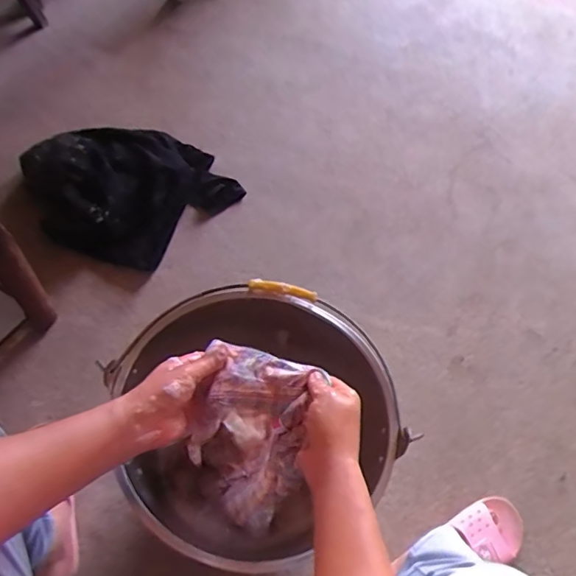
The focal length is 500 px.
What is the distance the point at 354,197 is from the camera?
117.1 centimetres

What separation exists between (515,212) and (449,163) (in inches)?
7.93

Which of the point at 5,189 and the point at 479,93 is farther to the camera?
the point at 479,93

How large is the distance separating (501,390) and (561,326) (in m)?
0.216

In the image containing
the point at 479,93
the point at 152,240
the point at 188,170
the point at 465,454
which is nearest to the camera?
the point at 465,454

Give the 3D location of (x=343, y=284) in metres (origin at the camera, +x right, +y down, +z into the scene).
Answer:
(0.115, -0.007, 1.027)

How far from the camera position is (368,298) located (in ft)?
3.328

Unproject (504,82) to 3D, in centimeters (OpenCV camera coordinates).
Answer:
(63.6, -60.6, 146.5)

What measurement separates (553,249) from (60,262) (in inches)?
41.46

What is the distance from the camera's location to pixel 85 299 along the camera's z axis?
0.921 metres

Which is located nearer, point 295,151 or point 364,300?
point 364,300

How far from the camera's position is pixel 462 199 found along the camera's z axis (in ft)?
3.878

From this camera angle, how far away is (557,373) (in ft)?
3.181

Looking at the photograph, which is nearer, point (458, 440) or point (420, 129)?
point (458, 440)

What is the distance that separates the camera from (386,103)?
4.409 ft

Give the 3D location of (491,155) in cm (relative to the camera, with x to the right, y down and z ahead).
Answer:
(52.2, -34.1, 127.6)

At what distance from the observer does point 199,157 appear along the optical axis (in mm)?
1116

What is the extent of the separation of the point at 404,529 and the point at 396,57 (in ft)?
4.038

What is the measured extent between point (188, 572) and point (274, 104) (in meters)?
1.045

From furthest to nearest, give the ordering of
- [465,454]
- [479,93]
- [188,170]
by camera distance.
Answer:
[479,93]
[188,170]
[465,454]

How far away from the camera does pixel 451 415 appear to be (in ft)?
2.996

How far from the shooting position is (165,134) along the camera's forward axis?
1.097 metres

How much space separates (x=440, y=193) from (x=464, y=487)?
0.665m
